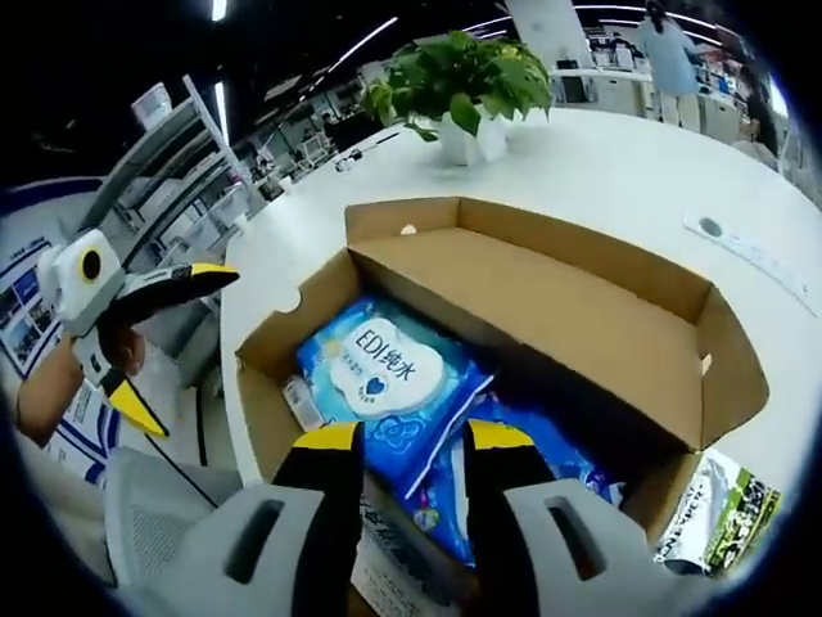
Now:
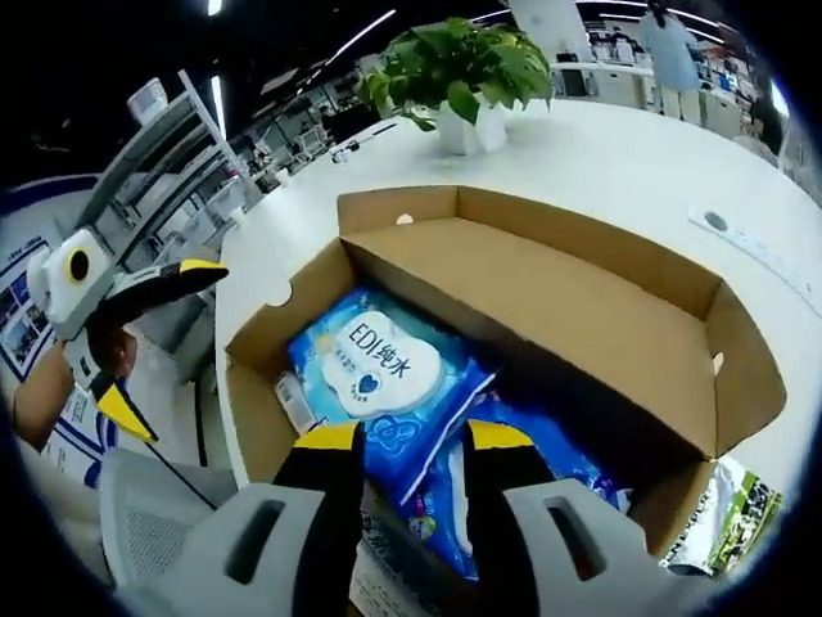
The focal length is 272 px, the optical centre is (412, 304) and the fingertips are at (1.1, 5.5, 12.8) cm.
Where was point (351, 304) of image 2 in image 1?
[357, 311]
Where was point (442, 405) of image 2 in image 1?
[444, 405]
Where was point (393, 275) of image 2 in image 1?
[398, 283]
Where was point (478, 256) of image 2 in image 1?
[478, 266]
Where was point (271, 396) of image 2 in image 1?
[280, 398]
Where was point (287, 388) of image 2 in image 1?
[295, 391]
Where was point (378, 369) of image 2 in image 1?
[384, 372]
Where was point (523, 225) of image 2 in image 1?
[522, 235]
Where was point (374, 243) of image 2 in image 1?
[380, 253]
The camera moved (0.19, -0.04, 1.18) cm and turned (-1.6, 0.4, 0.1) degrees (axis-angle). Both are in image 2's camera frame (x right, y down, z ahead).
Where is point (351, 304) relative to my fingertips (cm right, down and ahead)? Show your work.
Same point in image 1: (357, 311)
Lens distortion: small
Corrected for the turn = (357, 311) rotated by (1.6, -0.4, -0.1) degrees = (355, 304)
Shift in x = 355 - 351 = 4 px, too small to triangulate
Estimated depth ~ 25.4 cm
Right of the camera = (x - centre x) * depth / focal length = (351 - 412) * 25.4 / 272 = -5.7 cm
Down from the camera = (y - centre y) * depth / focal length = (304 - 304) * 25.4 / 272 = 0.0 cm
Offset = (right, down, depth) - fingertips = (-5.7, 0.0, 25.4) - (1.1, 5.5, 12.8) = (-6.8, -5.5, 12.6) cm
Between the fingers? no
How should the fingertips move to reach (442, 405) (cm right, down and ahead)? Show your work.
Same point in image 1: (444, 405)
Lens distortion: small
Corrected for the turn = (444, 405) rotated by (1.6, -0.4, -0.1) degrees = (442, 396)
Shift in y = 396 - 405 = -9 px, too small to triangulate
Estimated depth ~ 14.6 cm
Right of the camera ~ 1.7 cm
Down from the camera ~ 5.7 cm
Offset = (right, down, depth) - fingertips = (1.7, 5.7, 14.6) - (1.1, 5.5, 12.8) = (0.6, 0.2, 1.8) cm
Between the fingers? no
